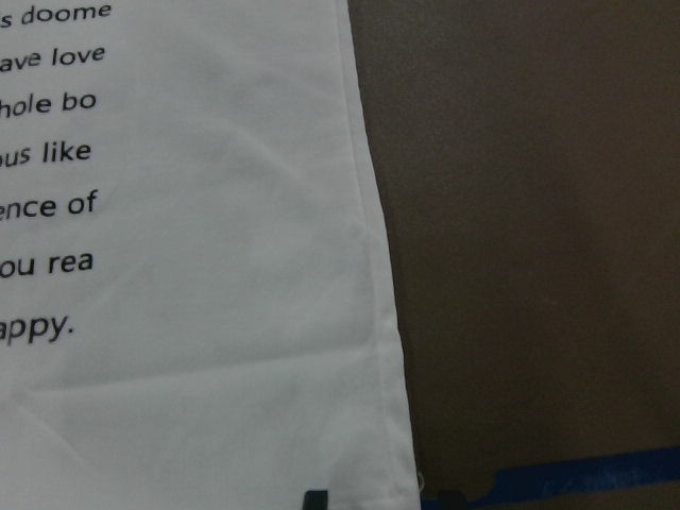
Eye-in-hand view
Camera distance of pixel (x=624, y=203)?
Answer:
Approximately 18.1 centimeters.
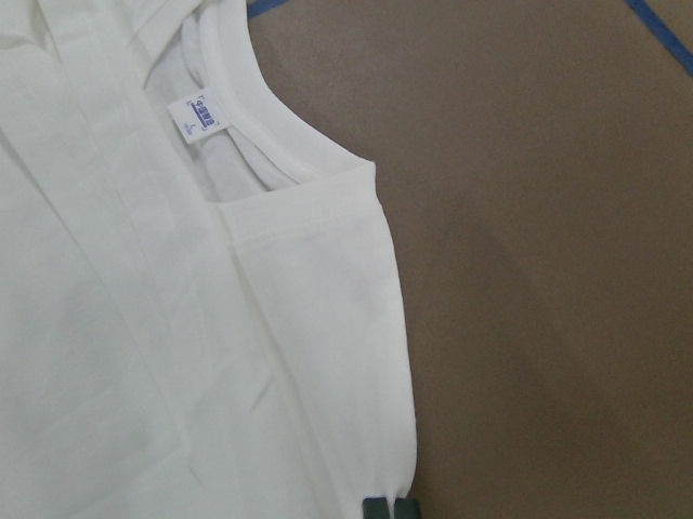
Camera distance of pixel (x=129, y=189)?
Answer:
Approximately 25.4 centimeters.
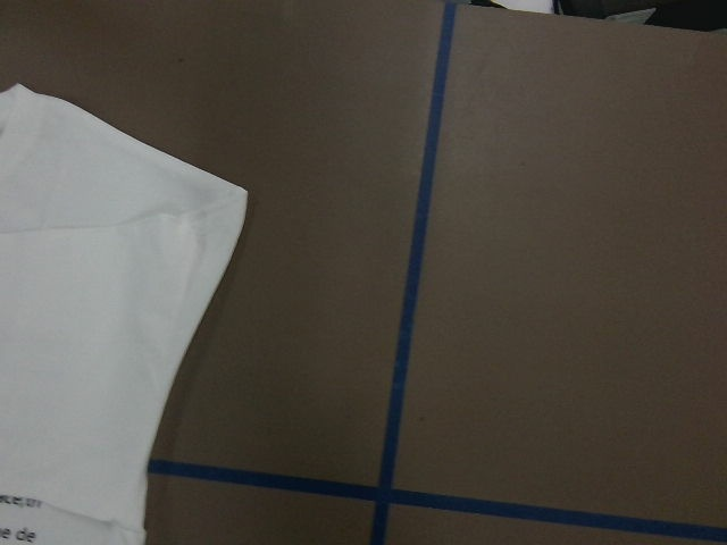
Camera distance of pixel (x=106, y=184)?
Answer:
Approximately 41.5 centimeters.
